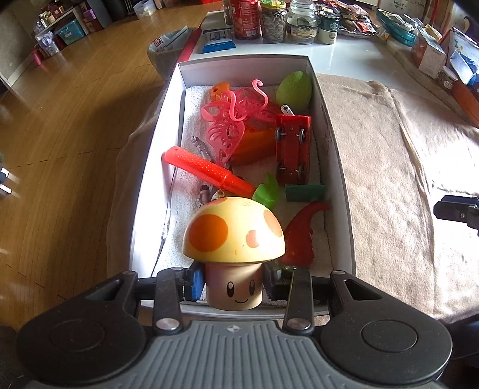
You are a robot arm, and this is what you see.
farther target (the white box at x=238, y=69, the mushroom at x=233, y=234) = The white box
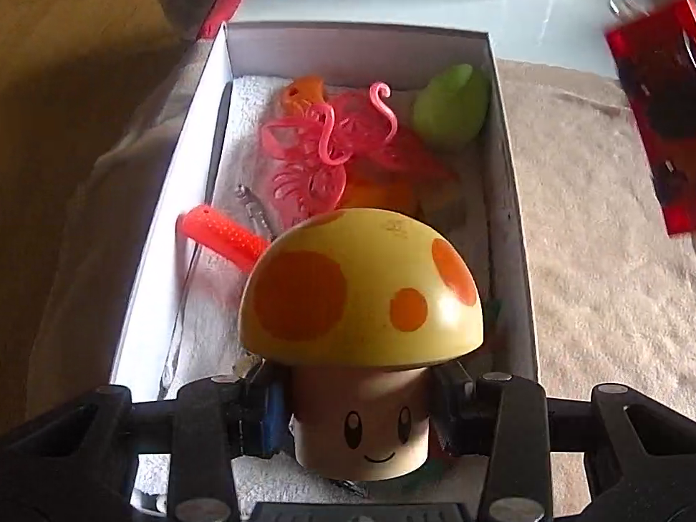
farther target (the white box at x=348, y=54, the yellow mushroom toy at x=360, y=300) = The white box
